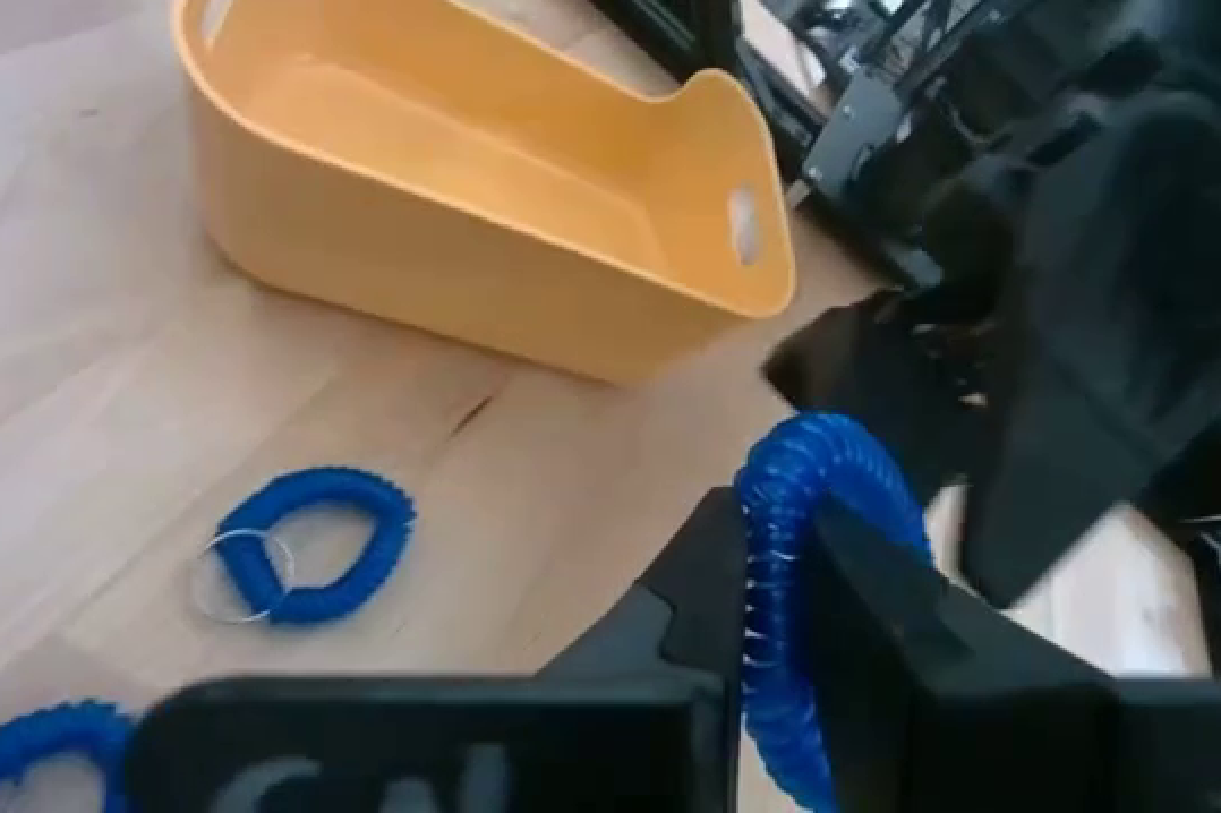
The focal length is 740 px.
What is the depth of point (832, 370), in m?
0.18
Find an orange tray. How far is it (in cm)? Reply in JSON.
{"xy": [567, 189], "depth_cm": 36.0}
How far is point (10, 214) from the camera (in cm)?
21.4
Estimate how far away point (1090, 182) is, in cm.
12.1
